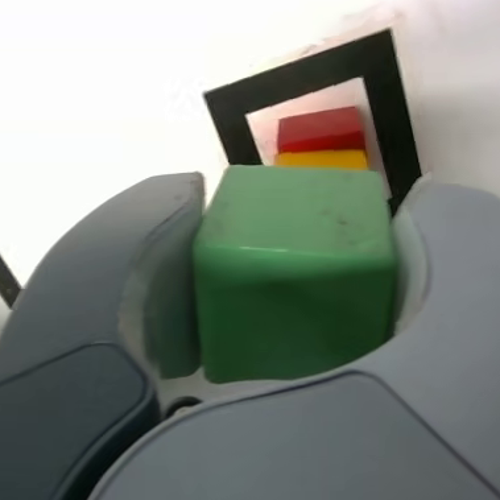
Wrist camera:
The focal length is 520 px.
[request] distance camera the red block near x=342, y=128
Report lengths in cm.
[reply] It's roughly 24 centimetres from the lens.
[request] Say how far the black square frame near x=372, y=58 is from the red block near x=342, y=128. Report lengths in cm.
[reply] I get 4 centimetres.
